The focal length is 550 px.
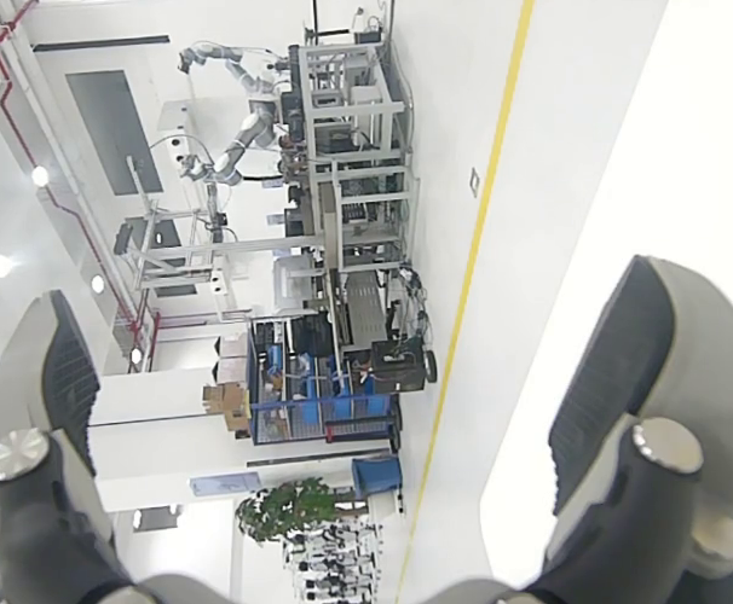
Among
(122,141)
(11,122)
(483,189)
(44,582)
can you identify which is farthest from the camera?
(122,141)

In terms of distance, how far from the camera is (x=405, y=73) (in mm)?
3946

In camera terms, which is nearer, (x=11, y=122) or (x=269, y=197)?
(x=269, y=197)

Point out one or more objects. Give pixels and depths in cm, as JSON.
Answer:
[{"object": "potted plant", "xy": [288, 506], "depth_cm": 637.2}, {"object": "red pipe", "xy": [1, 35], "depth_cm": 515.9}]

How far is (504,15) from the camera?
2.158 meters

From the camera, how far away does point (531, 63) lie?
199.0 cm

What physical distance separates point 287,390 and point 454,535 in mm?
2475

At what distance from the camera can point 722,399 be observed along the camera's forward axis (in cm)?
8.5

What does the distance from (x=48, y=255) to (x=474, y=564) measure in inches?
219.08

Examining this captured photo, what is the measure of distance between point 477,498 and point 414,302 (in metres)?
1.609

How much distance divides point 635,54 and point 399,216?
3.305m

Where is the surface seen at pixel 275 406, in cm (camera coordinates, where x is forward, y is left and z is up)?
(582.0, 100.1, -108.6)

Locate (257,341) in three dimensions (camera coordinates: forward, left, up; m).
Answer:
(6.188, 1.281, -0.420)

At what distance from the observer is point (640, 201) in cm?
36.5

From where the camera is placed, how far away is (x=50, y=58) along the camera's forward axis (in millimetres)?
6002

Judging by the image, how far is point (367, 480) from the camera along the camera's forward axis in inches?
238.43

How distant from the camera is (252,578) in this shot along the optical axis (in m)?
7.211

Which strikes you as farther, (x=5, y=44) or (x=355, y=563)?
(x=355, y=563)
